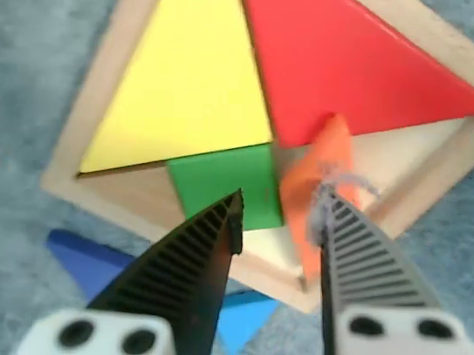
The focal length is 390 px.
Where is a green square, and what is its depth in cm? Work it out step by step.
Location: (224, 185)
Endpoints: (179, 200), (276, 184)
Apparent size = √((276 - 179)² + (200 - 184)²) = 98 px
True size ≈ 3.6 cm
Depth = focal length × true size / apparent size = 390 × 3.6 / 98 = 14.3 cm
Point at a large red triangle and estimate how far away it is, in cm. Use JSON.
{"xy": [342, 50], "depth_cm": 11.4}
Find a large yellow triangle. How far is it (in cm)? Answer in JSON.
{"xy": [185, 76], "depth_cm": 12.0}
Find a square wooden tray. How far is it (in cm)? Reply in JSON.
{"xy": [464, 58], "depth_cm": 11.6}
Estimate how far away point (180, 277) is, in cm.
9.3
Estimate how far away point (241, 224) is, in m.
0.12
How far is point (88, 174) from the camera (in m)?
0.14
